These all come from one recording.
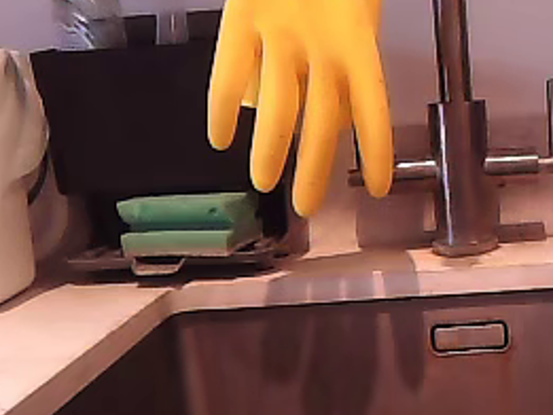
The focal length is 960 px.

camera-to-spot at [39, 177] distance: 30.7 inches
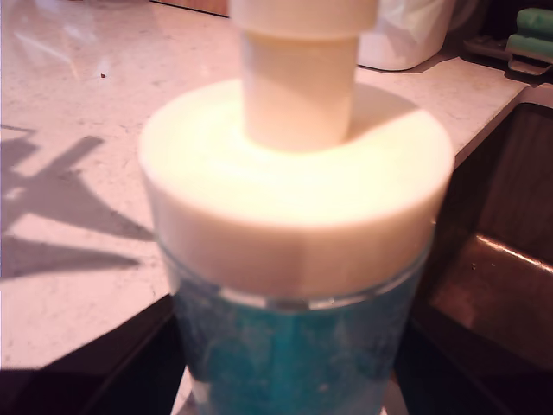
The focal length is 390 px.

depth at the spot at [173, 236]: 2.6 inches
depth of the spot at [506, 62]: 17.8 inches
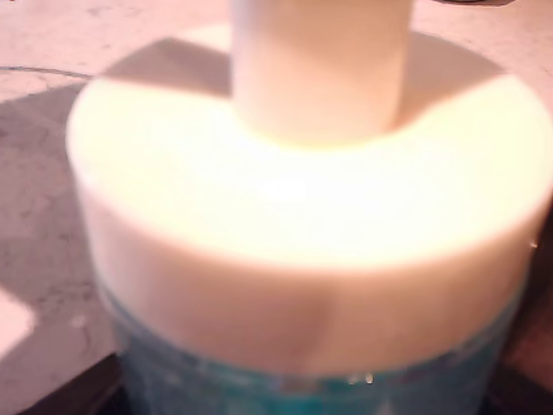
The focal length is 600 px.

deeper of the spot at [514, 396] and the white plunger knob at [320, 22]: the spot at [514, 396]
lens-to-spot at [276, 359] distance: 2.4 inches
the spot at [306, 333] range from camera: 2.4 inches
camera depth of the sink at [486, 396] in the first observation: 27.0 inches
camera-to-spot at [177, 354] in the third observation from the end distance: 28.0 inches
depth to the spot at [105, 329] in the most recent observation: 7.7 inches
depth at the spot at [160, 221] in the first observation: 29.4 inches
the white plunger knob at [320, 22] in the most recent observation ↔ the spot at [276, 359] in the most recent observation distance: 1.4 inches
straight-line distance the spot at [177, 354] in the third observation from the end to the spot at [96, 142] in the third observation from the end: 6.7 inches
